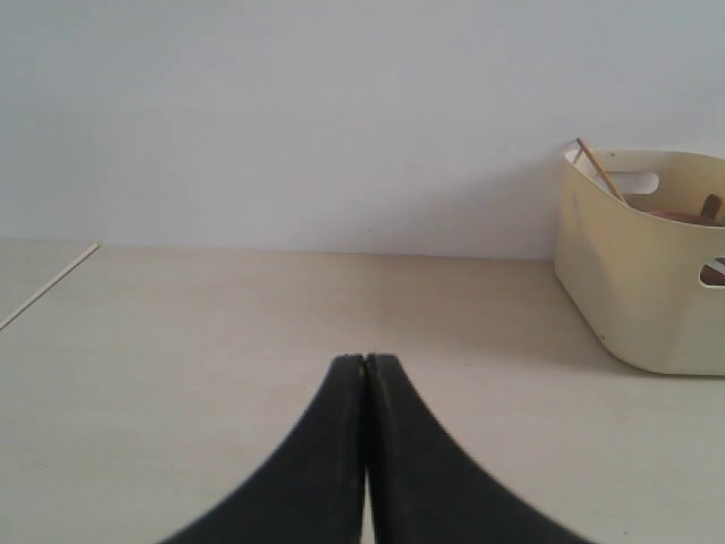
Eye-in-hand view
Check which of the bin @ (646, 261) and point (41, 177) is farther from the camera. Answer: Point (41, 177).
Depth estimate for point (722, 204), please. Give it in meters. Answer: 0.605 m.
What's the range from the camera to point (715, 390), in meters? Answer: 0.462 m.
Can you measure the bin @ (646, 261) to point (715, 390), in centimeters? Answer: 12.4 cm.
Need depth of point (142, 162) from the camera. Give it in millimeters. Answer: 656 mm.
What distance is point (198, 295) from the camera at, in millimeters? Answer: 591 mm.
